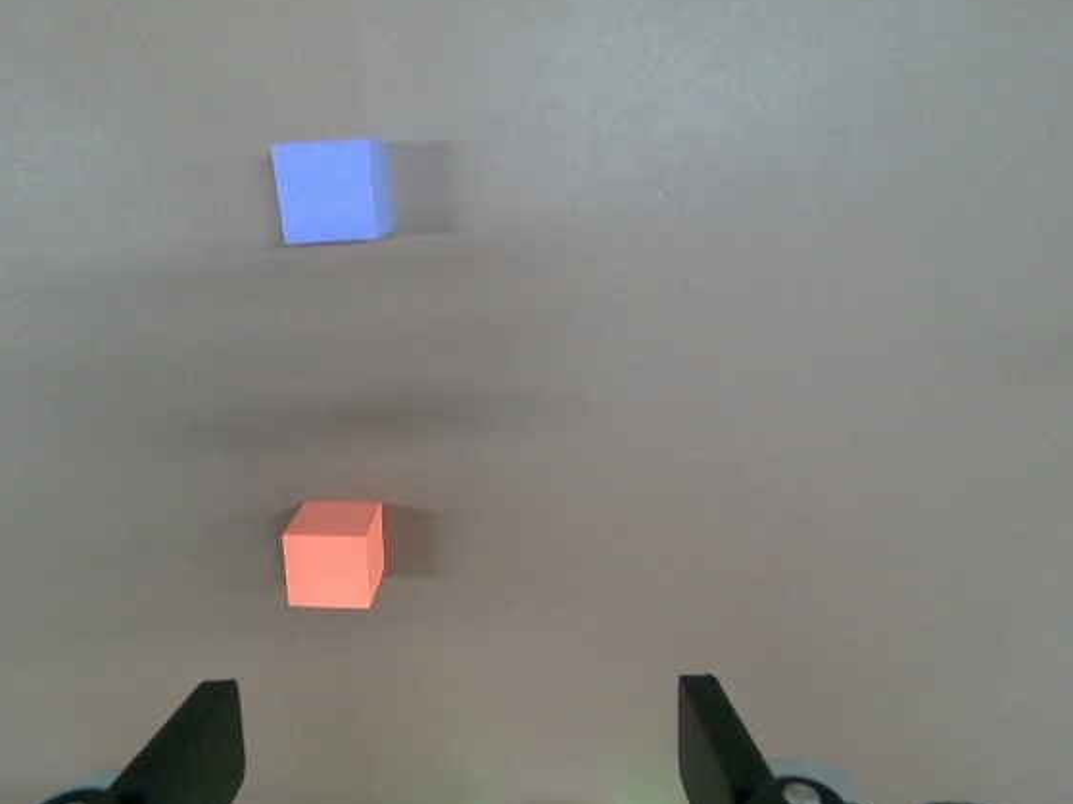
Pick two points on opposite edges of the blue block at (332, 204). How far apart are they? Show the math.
Real size ≈ 5.7 cm
Edges: (329, 142), (335, 240)
Size in the image = √((335 - 329)² + (240 - 142)²) = 98 px
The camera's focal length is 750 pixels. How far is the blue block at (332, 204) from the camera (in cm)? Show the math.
Distance from the camera = focal length × real size / size in the image = 750 × 5.7 / 98 = 43.6 cm
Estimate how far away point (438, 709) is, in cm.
65.3
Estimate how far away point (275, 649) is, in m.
0.64
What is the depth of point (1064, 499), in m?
0.57
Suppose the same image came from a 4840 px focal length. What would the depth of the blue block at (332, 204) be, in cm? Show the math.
Distance from the camera = focal length × real size / size in the image = 4840 × 5.7 / 98 = 281.5 cm
